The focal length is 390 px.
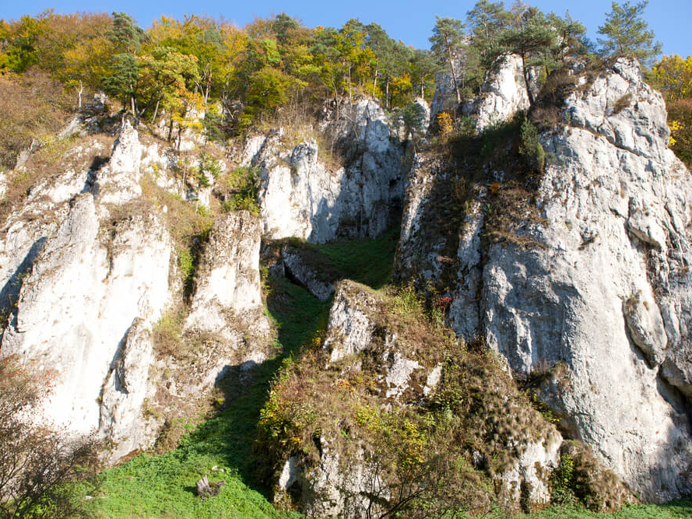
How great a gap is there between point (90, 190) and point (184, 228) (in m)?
4.88

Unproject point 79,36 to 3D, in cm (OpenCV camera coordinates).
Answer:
(-2225, -1865, 3195)

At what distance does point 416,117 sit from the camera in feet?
92.9

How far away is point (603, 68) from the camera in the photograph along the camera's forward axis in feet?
56.7

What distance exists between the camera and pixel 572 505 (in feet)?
37.0

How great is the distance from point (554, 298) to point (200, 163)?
20416 mm

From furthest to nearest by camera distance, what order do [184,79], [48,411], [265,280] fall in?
[184,79] > [265,280] > [48,411]

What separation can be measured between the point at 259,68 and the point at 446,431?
3056 centimetres

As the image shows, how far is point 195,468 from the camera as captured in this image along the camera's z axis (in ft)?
39.1

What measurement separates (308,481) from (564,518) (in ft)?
23.0

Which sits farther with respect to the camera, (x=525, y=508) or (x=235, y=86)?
(x=235, y=86)

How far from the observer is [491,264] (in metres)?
14.9

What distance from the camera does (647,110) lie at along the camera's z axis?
16.5 meters

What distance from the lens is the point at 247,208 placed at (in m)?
23.7

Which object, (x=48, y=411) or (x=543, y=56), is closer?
(x=48, y=411)

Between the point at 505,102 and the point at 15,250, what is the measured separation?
24447mm

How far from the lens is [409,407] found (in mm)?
12776

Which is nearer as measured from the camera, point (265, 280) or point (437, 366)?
point (437, 366)

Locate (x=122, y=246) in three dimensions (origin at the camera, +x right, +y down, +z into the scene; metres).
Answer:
(-8.95, -0.52, 15.37)

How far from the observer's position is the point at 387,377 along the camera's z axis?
13249mm

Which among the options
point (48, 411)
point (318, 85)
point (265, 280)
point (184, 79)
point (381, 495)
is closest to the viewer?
point (381, 495)

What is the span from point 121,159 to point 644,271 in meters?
22.3

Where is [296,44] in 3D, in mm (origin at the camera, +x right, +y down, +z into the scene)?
(-4460, -19101, 34607)
